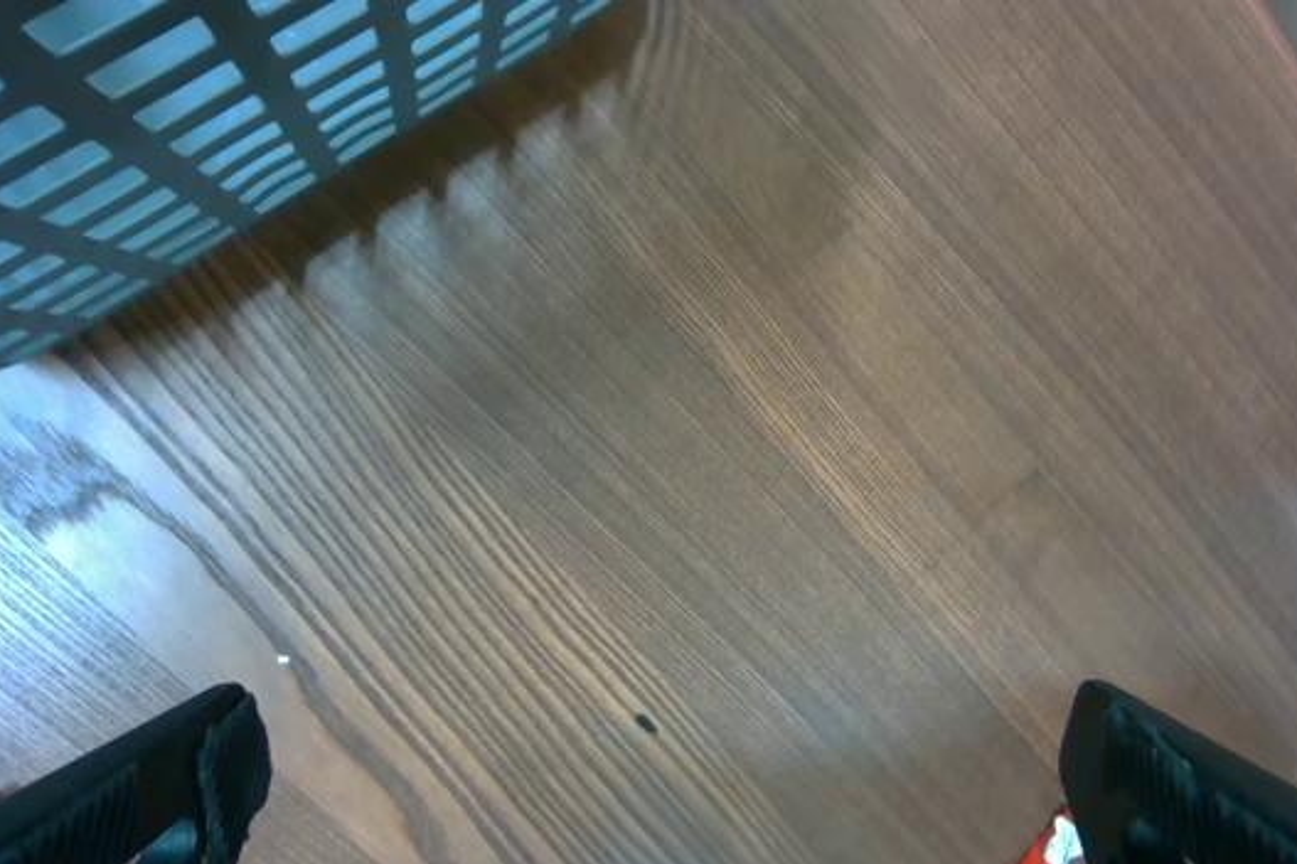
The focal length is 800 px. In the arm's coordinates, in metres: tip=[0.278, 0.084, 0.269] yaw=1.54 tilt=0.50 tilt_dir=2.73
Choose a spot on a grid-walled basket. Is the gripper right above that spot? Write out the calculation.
Grid-walled basket: at (104, 126)
Going straight down, the gripper lands at: (541, 519)
Error right in the image ≈ -0.108 m
Error up in the image ≈ 0.107 m
Image right, in the arm's axes = (cos(yaw), sin(yaw)) = (cos(1.54), sin(1.54)) = (0.031, 1.000)
Image up, in the arm's axes = (-sin(yaw), cos(yaw)) = (-1.000, 0.031)
Move = error right × image right + error up × image up = -0.108 × (0.031, 1.000) + 0.107 × (-1.000, 0.031) = (-0.110, -0.105) m
Goal = tip + move = (0.278, 0.084) + (-0.110, -0.105) = (0.168, -0.021) m
Length of the move = √((-0.110)² + (-0.105)²) = 0.152 m
Lined up (within 0.02 m)? 0.152 ≥ 0.02, so no
